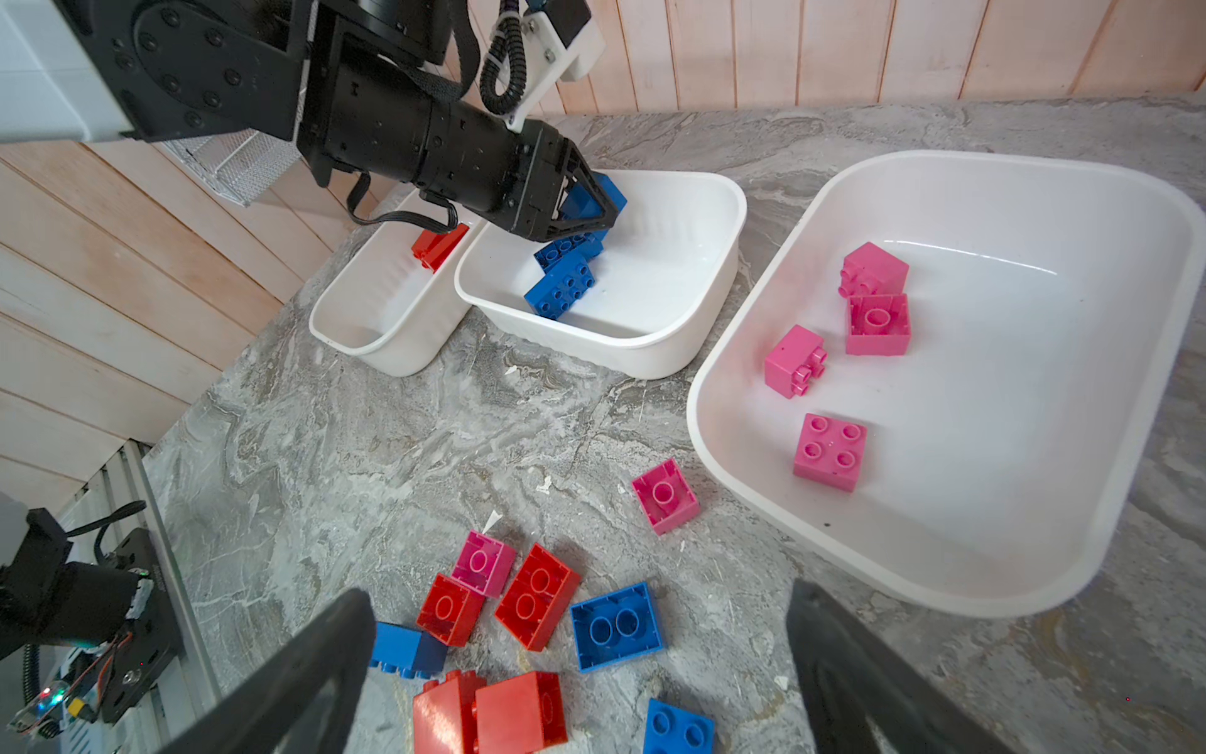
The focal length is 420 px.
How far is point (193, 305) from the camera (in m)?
0.640
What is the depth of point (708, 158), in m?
0.452
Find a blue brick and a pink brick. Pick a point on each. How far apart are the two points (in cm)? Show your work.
Blue brick: at (617, 632), depth ≈ 24.2 cm
Pink brick: at (831, 446), depth ≈ 24.4 cm
Gap in the image plane ≈ 15.9 cm
Depth gap = 24.4 − 24.2 = 0.2 cm
Total distance = √(gap in the image plane² + depth gap²) = √(15.9² + 0.2²) = 15.9 cm
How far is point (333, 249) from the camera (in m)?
0.762
